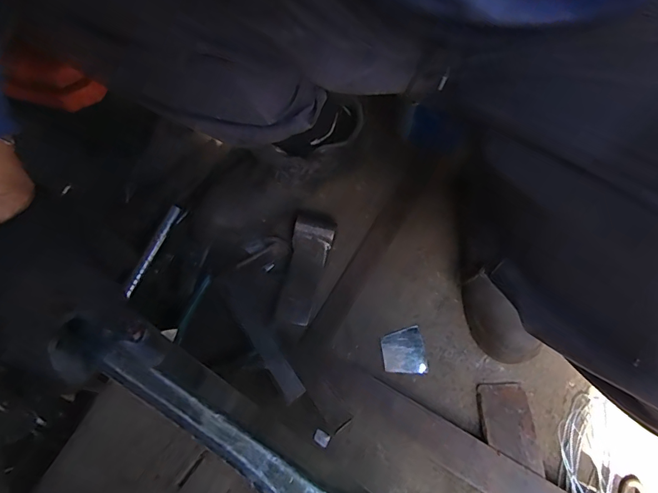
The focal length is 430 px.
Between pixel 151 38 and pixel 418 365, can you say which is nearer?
pixel 151 38

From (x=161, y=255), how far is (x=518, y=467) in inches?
22.12

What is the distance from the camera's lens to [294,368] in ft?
1.938

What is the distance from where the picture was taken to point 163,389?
298 mm

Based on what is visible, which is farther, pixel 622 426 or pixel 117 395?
pixel 622 426

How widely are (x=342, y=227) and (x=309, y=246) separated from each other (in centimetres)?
6.6

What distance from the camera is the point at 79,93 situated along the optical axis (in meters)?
0.560

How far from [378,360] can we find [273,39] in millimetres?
429

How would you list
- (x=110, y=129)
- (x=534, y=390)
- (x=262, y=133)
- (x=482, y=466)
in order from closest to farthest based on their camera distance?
1. (x=262, y=133)
2. (x=482, y=466)
3. (x=534, y=390)
4. (x=110, y=129)

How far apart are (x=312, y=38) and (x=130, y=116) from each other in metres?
0.479

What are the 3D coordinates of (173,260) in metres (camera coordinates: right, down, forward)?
(-0.230, 0.020, 0.642)

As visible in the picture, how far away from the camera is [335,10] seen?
13.73 inches

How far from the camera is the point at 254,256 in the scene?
65.7cm

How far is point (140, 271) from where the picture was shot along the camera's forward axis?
2.046 ft

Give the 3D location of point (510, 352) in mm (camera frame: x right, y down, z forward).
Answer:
(236, 138, 552)

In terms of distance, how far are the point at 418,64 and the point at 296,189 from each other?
27.4 cm

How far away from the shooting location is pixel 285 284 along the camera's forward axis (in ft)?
2.053

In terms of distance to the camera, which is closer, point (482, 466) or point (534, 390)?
point (482, 466)

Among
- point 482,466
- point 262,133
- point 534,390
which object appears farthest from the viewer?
point 534,390

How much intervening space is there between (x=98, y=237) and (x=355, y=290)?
1.320ft

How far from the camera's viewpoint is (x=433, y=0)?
26.0 cm

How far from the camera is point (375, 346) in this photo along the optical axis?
61.0 cm

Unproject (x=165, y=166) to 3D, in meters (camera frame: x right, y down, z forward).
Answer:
(-0.270, -0.132, 0.719)
